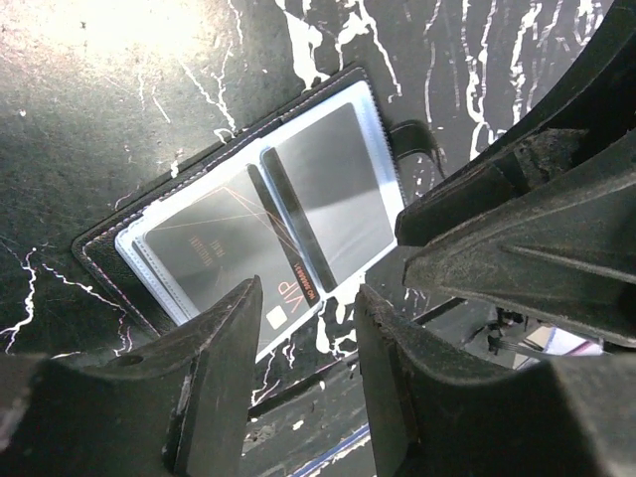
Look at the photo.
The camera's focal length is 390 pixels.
What's farther from the viewpoint: the spot at pixel (x=330, y=350) or the spot at pixel (x=292, y=218)? -> the spot at pixel (x=330, y=350)
What's the range from the camera to the spot at pixel (x=20, y=93), in cm? Roughly is fine. -> about 12 centimeters
the spot at pixel (x=278, y=237) further than 10 centimeters from cam -> yes
